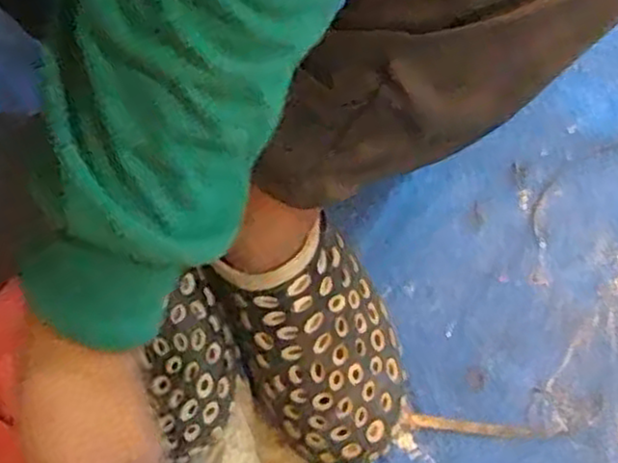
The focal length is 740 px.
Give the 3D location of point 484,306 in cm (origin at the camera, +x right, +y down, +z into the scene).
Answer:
(13.2, 5.7, 55.5)

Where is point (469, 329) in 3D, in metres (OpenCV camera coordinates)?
(0.120, 0.073, 0.552)

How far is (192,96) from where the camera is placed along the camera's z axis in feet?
0.889

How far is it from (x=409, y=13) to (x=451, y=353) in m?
0.276

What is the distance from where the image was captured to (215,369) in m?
0.502

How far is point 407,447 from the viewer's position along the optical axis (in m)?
0.537

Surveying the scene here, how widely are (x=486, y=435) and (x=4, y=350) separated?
0.353 m

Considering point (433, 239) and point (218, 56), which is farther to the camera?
point (433, 239)

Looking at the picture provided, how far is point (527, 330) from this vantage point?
1.799ft

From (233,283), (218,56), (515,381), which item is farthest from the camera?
(515,381)

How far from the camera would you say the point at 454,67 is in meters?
0.392

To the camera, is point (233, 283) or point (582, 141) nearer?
point (233, 283)

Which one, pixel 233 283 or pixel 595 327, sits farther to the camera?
pixel 595 327

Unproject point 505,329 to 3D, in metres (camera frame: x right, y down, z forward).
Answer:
(0.147, 0.073, 0.549)

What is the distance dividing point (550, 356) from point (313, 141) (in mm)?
254

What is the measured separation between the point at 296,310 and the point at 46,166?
18.3 cm

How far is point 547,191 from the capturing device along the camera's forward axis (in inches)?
22.43

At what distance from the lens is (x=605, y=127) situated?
578mm

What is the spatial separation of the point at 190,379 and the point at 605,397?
0.972 feet

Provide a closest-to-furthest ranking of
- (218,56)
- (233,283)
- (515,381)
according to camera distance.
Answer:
(218,56) < (233,283) < (515,381)

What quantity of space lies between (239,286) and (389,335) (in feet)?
0.391

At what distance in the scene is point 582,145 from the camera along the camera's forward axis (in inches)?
22.61

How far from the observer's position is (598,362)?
0.540 metres
